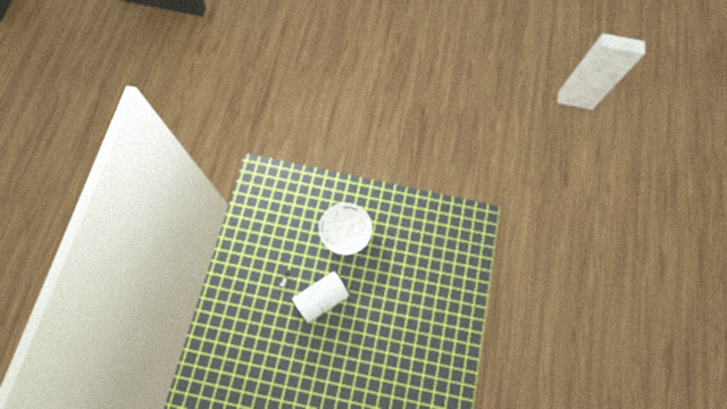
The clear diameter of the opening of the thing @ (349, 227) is 12.2 cm.
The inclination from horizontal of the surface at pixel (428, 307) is 0°.
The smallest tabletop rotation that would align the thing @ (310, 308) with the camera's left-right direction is 33°.
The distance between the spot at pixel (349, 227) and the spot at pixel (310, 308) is 22.9 cm.
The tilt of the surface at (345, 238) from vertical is 90°.
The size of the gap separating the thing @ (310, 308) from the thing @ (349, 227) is 4.4 cm.
